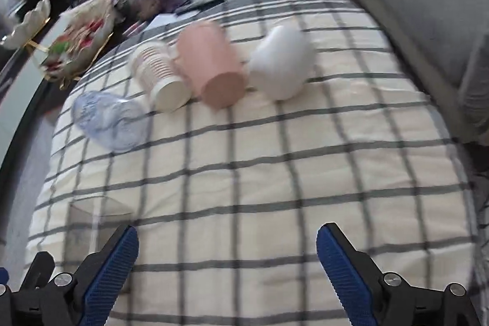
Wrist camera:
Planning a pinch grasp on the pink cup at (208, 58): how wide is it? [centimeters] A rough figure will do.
6 centimetres
